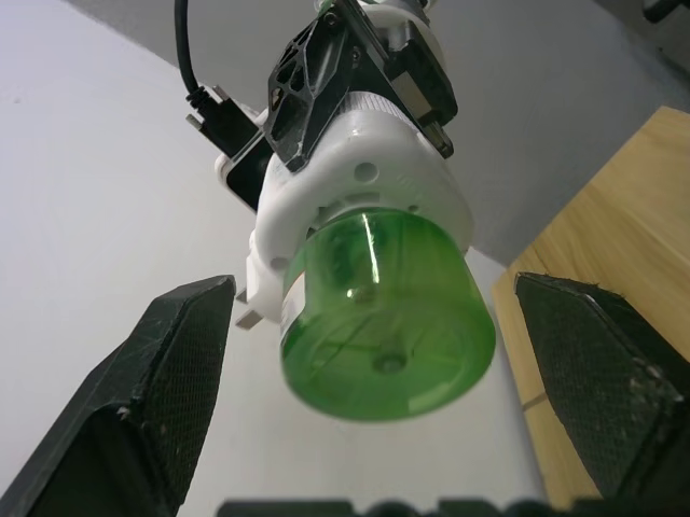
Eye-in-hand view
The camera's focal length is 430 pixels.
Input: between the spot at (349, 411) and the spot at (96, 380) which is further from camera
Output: The spot at (349, 411)
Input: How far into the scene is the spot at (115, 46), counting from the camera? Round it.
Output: Roughly 62 cm
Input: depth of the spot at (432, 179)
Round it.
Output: Roughly 11 cm
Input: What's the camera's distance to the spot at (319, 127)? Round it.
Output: Roughly 11 cm
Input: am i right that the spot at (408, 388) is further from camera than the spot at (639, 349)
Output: Yep
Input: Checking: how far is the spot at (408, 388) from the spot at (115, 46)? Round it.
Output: Roughly 72 cm
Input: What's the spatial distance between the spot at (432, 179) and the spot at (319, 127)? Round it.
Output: Roughly 3 cm
